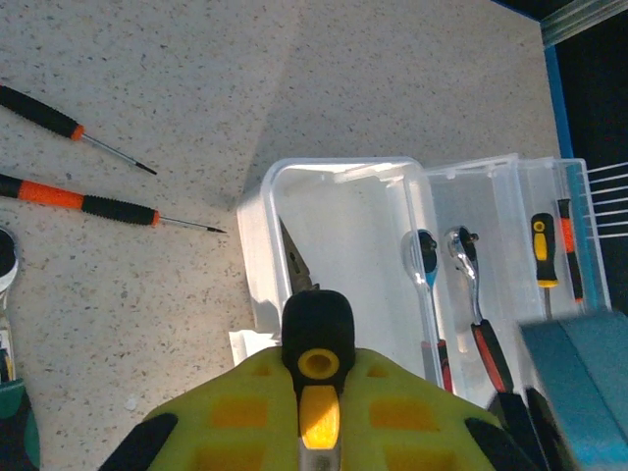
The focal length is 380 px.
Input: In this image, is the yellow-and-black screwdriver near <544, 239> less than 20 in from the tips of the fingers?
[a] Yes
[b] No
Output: a
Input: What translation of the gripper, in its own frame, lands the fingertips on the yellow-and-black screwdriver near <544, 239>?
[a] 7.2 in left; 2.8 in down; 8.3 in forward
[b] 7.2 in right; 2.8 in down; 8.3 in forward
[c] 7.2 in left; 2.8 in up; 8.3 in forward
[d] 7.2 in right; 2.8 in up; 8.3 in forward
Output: b
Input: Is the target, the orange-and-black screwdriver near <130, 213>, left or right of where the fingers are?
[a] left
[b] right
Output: a
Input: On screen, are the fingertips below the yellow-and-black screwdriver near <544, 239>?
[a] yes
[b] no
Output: a
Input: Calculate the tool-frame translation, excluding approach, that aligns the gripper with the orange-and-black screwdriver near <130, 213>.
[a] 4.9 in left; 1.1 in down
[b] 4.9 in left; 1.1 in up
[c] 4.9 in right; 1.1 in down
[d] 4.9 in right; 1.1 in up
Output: a
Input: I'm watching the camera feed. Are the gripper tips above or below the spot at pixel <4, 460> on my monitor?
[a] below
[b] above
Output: b
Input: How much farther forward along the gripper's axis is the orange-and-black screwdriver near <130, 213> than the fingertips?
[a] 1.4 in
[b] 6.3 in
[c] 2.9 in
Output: b
